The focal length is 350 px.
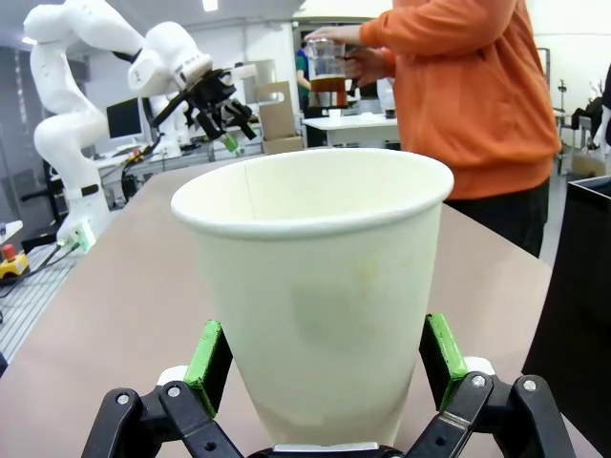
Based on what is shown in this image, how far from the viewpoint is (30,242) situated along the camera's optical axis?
1.819 metres

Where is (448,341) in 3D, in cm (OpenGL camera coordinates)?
(5.0, -3.6, -11.0)

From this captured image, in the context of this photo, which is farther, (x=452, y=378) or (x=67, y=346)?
(x=67, y=346)

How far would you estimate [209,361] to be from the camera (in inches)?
4.14

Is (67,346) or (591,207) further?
(67,346)

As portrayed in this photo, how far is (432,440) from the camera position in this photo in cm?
6.8

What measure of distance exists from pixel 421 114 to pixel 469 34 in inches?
7.04

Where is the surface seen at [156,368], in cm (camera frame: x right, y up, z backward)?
(-12.4, -10.9, -25.8)

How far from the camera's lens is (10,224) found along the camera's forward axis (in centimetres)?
88.1

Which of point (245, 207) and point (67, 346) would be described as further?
point (67, 346)

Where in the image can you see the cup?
(315, 286)

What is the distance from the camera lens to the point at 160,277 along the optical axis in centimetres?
40.6

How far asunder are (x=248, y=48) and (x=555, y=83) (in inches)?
213.11

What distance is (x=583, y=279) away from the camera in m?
0.150

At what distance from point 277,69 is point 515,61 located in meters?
5.835

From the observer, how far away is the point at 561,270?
16.7 cm

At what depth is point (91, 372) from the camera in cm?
25.1

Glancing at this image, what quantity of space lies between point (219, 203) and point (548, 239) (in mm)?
2764
